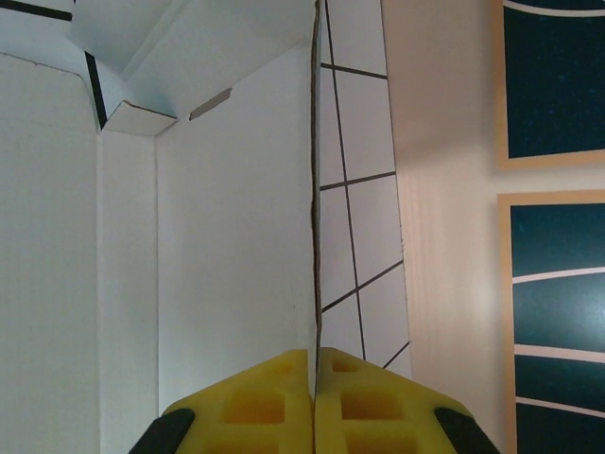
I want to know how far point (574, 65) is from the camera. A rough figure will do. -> It's 0.29 m away.
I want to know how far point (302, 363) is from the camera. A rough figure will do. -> It's 0.08 m away.
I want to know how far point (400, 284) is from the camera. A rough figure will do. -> It's 0.42 m away.
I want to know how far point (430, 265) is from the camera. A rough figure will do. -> It's 0.40 m away.
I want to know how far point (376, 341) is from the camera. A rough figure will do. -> It's 0.38 m away.
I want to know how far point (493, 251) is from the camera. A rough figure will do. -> It's 0.36 m away.
